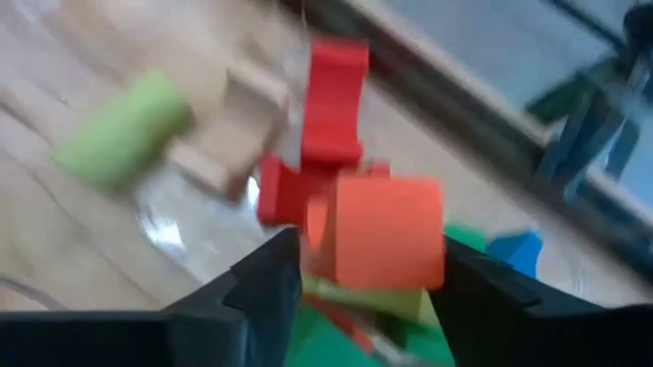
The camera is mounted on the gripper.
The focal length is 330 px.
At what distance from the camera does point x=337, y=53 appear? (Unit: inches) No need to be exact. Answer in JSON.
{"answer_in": 6}
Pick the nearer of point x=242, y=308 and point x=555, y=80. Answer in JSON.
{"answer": "point x=242, y=308"}
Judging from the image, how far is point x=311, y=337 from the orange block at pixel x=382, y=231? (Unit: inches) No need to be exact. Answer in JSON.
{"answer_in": 3}
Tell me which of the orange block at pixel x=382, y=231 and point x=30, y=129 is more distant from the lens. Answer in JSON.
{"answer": "point x=30, y=129"}
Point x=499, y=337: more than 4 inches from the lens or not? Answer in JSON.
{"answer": false}
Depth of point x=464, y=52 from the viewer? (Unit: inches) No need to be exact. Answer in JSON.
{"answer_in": 8}
